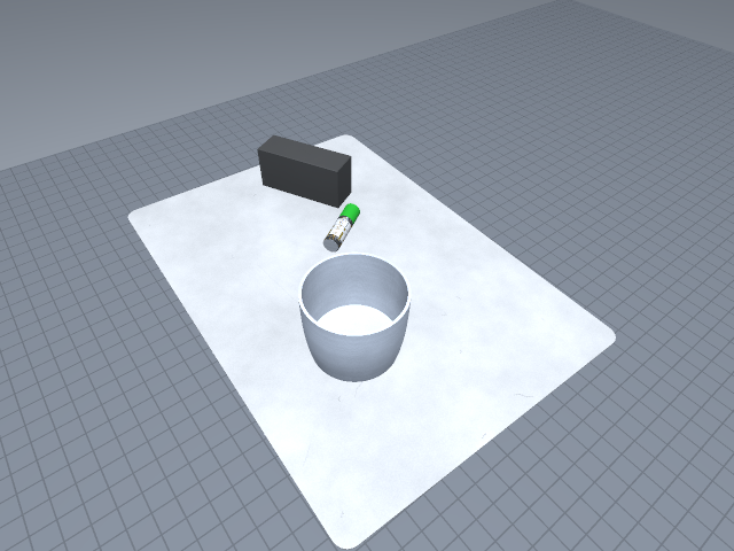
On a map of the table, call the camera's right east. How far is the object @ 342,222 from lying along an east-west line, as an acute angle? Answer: 70 degrees
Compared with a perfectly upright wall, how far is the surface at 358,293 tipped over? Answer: 6 degrees
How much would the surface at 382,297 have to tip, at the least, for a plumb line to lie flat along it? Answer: 5 degrees
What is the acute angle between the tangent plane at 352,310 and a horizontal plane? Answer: 2 degrees
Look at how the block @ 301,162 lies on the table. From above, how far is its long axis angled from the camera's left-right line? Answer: 25 degrees
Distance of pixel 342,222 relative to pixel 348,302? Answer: 0.09 m
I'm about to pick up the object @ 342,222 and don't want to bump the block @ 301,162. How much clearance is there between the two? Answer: 0.01 m
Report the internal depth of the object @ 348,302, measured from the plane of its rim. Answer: 0.05 m
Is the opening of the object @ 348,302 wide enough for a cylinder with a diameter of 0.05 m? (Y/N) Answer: Y
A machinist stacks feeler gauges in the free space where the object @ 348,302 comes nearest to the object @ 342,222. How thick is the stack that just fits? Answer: 0.06 m
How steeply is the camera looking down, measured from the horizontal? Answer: 46 degrees
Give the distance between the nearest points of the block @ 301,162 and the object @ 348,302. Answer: 0.12 m
